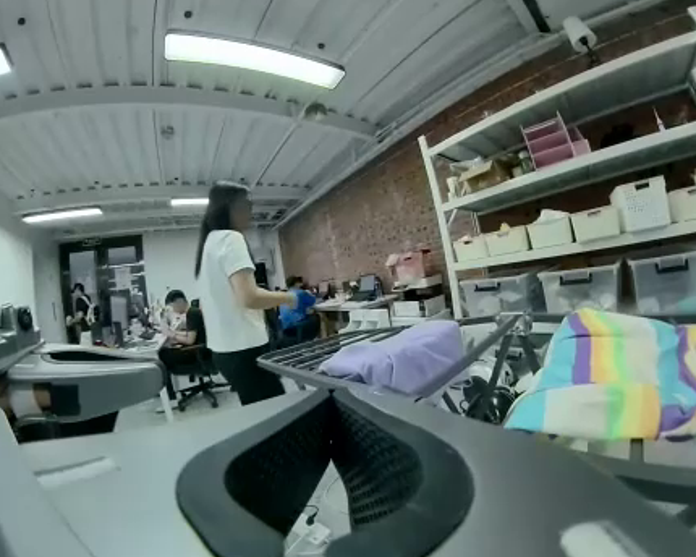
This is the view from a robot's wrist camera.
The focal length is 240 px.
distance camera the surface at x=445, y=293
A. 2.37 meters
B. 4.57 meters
A.
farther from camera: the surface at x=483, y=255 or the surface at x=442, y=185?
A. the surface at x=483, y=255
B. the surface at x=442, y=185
B.
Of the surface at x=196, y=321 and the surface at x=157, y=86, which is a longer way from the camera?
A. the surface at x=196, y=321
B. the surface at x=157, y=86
A.
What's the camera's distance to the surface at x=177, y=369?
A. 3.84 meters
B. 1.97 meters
B.
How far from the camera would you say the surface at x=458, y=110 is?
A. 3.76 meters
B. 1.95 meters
B.
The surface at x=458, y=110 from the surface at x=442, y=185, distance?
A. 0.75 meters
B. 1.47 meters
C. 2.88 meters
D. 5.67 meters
A.
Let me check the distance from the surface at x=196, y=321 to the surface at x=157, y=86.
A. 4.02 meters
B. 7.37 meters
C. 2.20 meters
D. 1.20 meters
C.
